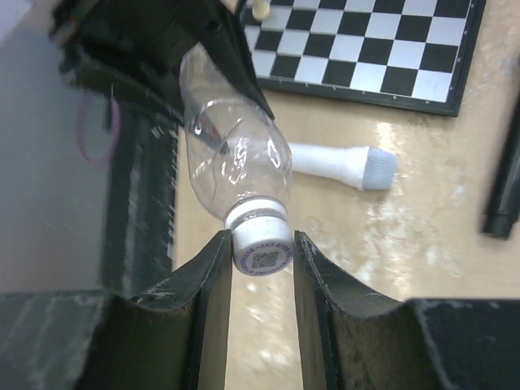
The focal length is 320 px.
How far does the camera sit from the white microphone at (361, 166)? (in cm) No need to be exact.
About 33 centimeters from the camera.
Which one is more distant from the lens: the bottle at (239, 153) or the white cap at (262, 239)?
The bottle is further away.
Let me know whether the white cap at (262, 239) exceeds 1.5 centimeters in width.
Yep.
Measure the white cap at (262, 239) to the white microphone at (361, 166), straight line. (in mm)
They're about 224 millimeters apart.
